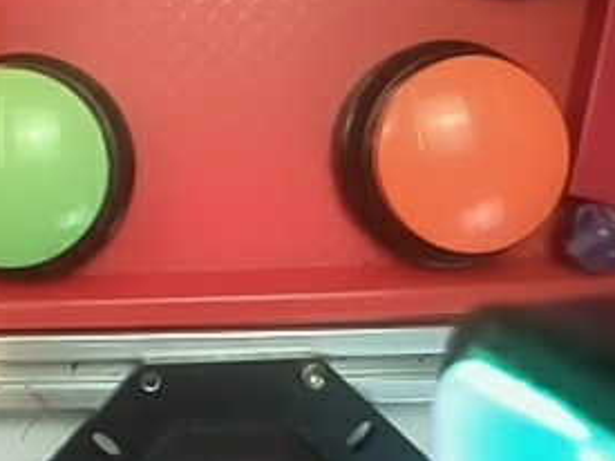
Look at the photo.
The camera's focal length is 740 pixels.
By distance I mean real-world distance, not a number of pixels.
- point [513, 220] ↔ point [282, 403] distance: 11 centimetres
- Euclidean distance point [370, 424] to point [394, 54]: 14 centimetres
- point [282, 403] z-depth: 29 centimetres
- point [162, 242] ↔ point [401, 121] distance: 10 centimetres
- camera-to-point [370, 424] distance: 29 centimetres
- depth to point [589, 119]: 30 centimetres
